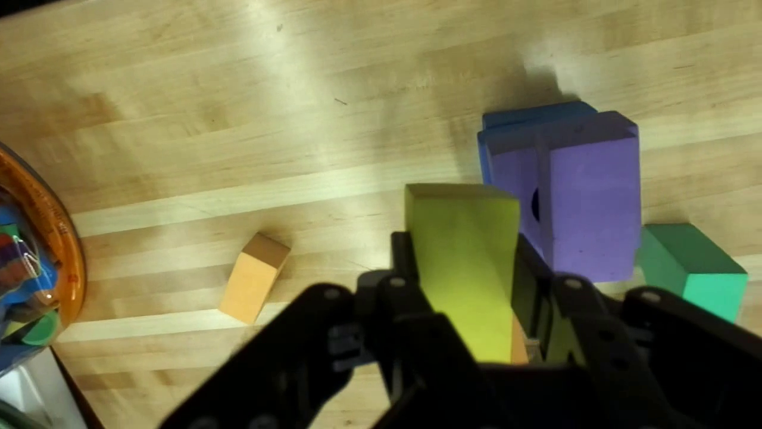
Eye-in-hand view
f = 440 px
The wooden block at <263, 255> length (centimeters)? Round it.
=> ~8 cm
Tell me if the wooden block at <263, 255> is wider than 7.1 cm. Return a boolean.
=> false
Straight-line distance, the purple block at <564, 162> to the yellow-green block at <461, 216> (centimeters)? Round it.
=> ~10 cm
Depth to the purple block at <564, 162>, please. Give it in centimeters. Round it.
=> ~23 cm
